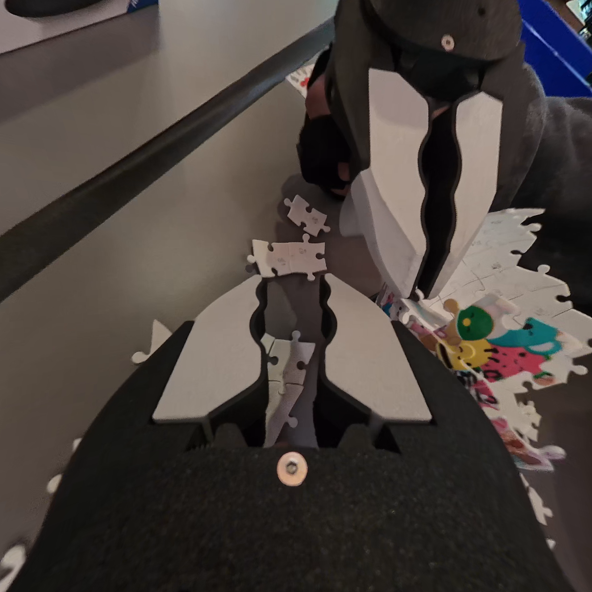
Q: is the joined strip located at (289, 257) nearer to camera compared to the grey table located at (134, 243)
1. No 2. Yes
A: 1
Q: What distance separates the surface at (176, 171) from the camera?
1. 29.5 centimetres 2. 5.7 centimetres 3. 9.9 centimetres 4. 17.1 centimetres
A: 4
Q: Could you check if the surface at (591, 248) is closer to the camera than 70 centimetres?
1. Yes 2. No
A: 1
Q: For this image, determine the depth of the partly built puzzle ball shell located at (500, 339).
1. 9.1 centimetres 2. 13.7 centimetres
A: 1
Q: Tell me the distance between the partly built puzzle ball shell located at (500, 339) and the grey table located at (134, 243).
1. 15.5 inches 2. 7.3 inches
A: 2
